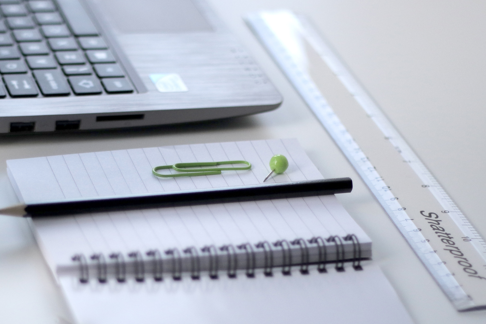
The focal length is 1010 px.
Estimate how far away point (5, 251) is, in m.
0.465
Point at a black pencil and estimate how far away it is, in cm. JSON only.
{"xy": [183, 199], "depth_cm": 47.2}
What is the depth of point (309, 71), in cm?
63.2
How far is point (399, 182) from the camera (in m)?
0.535
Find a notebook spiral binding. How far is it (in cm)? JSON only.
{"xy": [216, 257], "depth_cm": 44.8}
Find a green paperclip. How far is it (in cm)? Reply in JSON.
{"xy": [199, 170], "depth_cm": 50.3}
